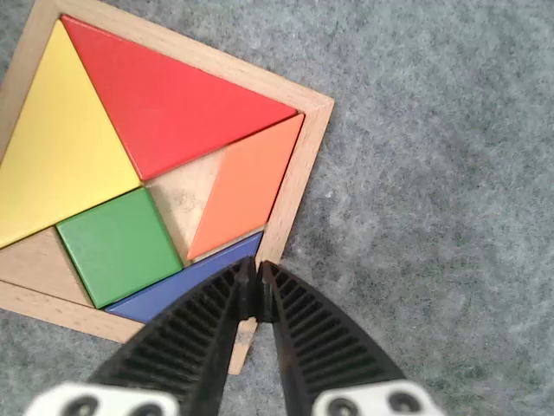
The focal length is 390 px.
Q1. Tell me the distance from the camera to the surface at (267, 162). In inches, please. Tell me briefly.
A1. 6.3 in.

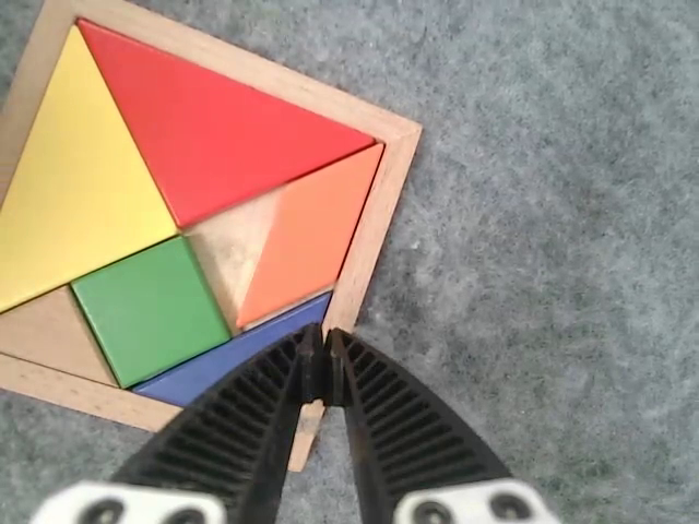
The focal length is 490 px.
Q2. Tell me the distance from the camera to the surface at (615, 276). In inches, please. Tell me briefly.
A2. 7.3 in.

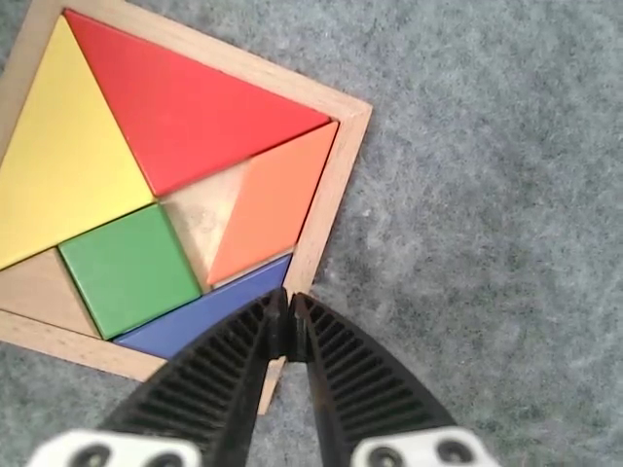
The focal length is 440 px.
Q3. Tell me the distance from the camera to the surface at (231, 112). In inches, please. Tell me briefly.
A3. 6.1 in.

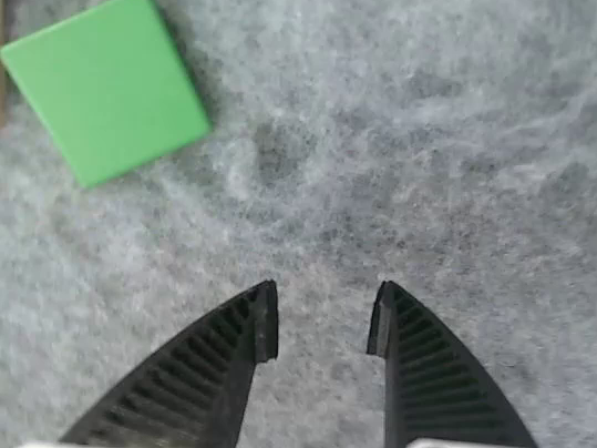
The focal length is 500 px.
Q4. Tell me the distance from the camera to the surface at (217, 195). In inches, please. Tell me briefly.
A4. 5.4 in.

